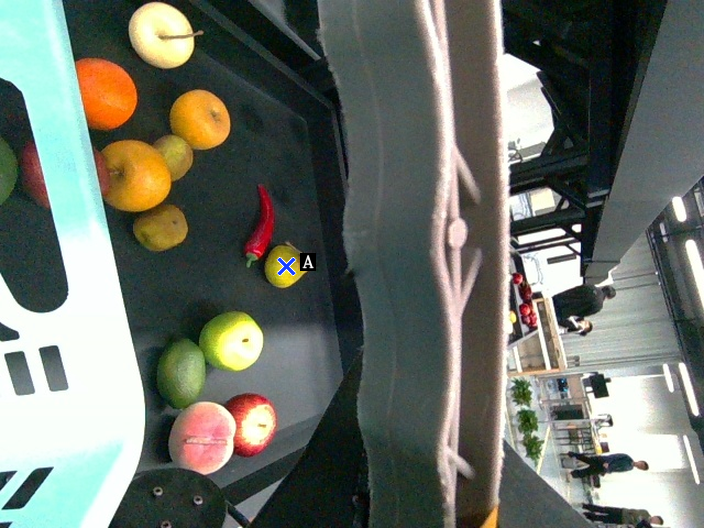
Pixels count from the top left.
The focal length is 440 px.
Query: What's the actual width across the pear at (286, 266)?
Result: 7.5 cm
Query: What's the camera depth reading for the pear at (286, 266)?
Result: 74.2 cm
